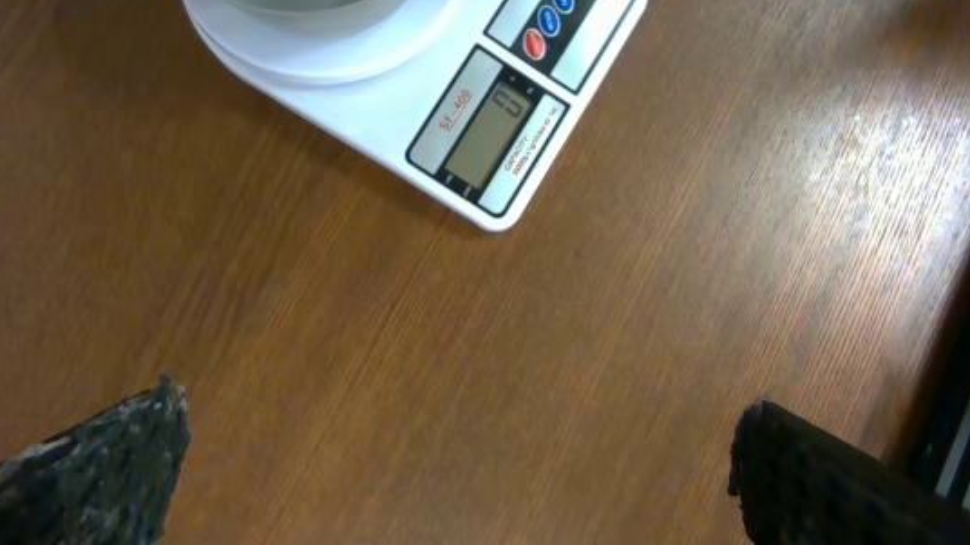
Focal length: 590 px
[request] Determine whether the scale near (x=514, y=131) is positioned to the right of the gripper in the frame.
(a) No
(b) Yes
[reply] b
[request] How far must you still advance to be level with the scale near (x=514, y=131)?
(a) 207 mm
(b) 370 mm
[reply] a
